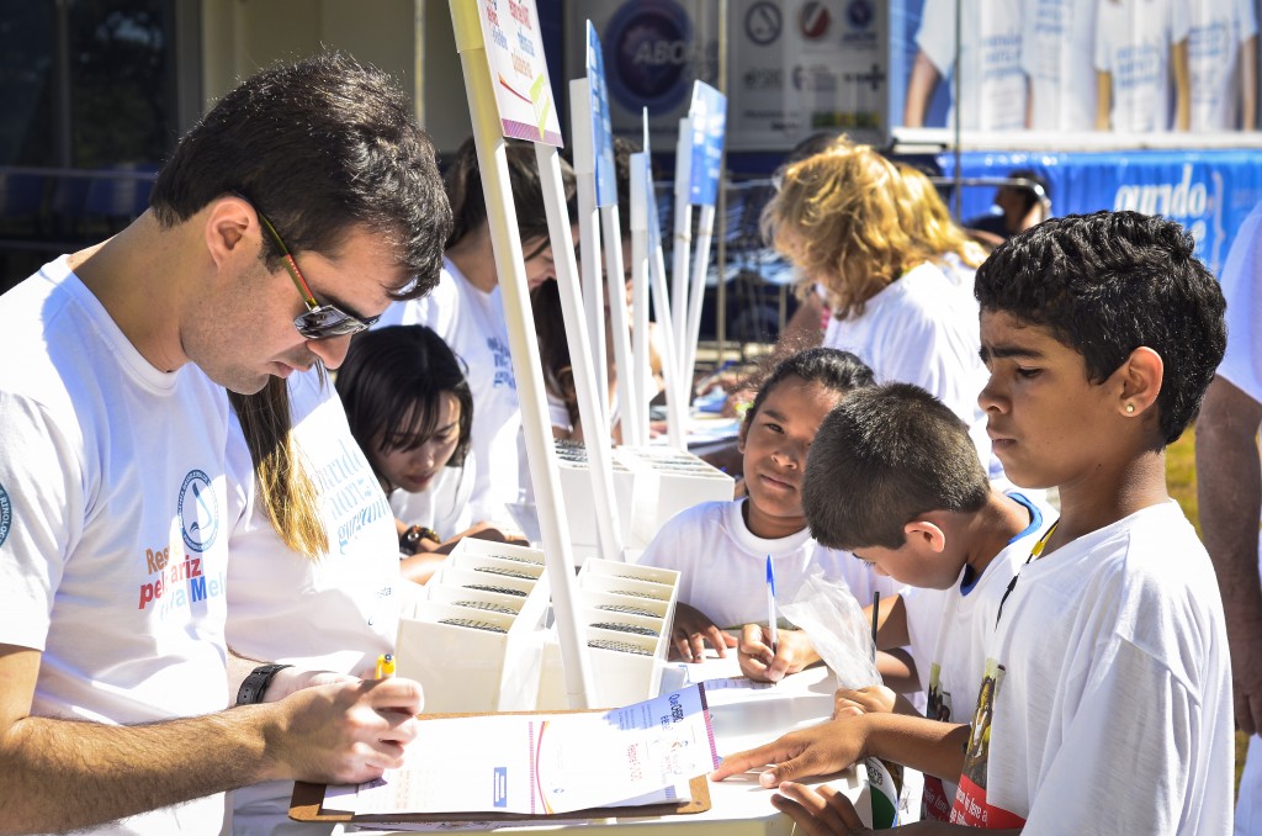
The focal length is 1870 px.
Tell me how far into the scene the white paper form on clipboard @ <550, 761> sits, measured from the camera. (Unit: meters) It's 1.427 m away.
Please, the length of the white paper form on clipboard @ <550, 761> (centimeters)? close to 27.4 cm
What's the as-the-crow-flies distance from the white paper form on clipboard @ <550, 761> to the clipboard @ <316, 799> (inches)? Estimated: 7.0 in.
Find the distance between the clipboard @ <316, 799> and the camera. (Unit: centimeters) Estimated at 138.7 cm.
